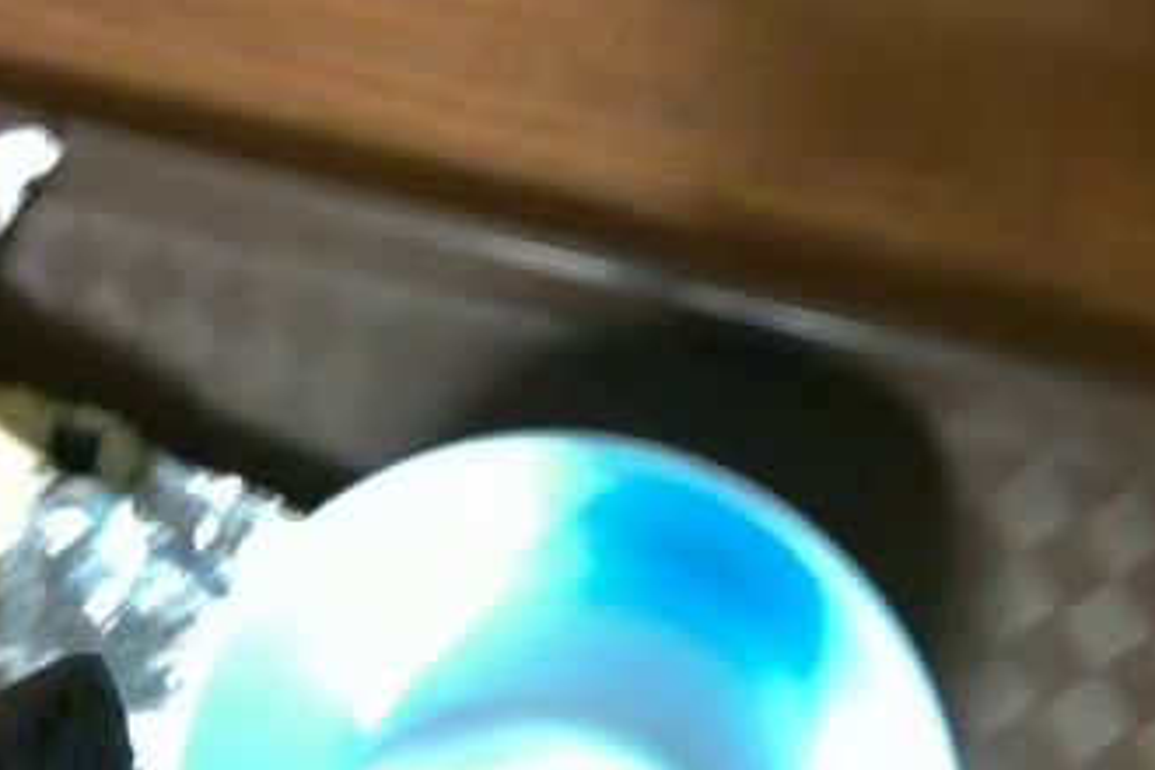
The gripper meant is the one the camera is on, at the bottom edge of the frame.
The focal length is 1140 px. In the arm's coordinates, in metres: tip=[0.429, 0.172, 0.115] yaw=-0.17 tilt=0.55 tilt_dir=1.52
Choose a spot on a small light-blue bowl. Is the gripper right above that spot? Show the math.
Small light-blue bowl: at (565, 740)
Spot straight below the gripper: (681, 655)
Gap right in the picture ≈ -0.012 m
Gap up in the picture ≈ -0.007 m
Picture right, in the arm's axes = (cos(yaw), sin(yaw)) = (cos(-0.17), sin(-0.17)) = (0.986, -0.169)
Picture up, in the arm's axes = (-sin(yaw), cos(yaw)) = (0.169, 0.986)
Move = gap right · picture right + gap up · picture up = -0.012 · (0.986, -0.169) + (-0.007) · (0.169, 0.986) = (-0.013, -0.005) m
New position = tip + move = (0.429, 0.172) + (-0.013, -0.005) = (0.416, 0.167) m
Distance to move = √((-0.013)² + (-0.005)²) = 0.014 m
Lined up (within 0.02 m)? 0.014 < 0.02, so yes
